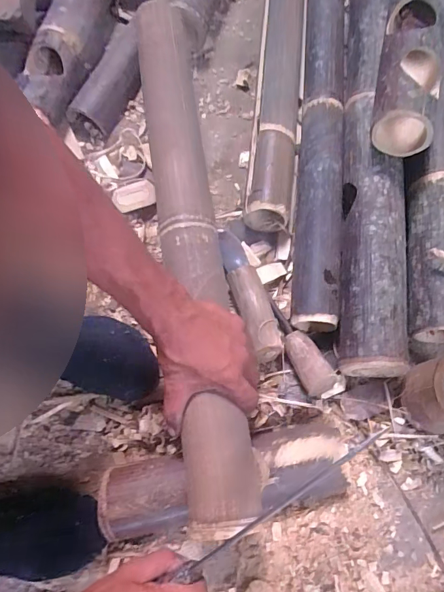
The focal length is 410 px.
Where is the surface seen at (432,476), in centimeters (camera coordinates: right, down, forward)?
(26.4, 22.8, 46.9)

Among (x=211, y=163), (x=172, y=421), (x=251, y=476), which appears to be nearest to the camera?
(x=251, y=476)

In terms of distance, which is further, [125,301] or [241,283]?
[241,283]

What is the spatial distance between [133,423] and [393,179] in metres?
0.457

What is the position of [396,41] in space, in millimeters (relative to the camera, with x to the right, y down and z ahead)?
(224, -319, 528)

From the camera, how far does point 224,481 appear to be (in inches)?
15.84

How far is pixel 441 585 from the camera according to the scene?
1.393 ft

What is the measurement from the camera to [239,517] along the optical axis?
15.06 inches

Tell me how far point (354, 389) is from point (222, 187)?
1.180 ft

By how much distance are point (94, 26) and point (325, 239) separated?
51.4cm

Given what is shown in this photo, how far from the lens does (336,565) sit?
0.445 metres

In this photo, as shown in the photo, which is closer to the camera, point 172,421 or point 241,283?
point 172,421

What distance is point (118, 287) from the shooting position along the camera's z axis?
400 millimetres

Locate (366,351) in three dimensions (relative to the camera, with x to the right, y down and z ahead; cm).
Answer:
(17.0, 6.6, 46.0)

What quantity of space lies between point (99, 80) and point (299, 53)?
304mm

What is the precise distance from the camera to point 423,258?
1.664 ft

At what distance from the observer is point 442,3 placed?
0.552 m

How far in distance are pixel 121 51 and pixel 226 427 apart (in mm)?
609

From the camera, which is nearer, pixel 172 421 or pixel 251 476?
pixel 251 476

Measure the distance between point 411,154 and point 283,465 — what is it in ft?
1.404

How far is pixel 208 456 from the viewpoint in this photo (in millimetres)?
418

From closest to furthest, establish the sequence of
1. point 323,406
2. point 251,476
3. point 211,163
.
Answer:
point 251,476, point 323,406, point 211,163

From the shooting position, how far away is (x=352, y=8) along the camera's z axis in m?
0.706
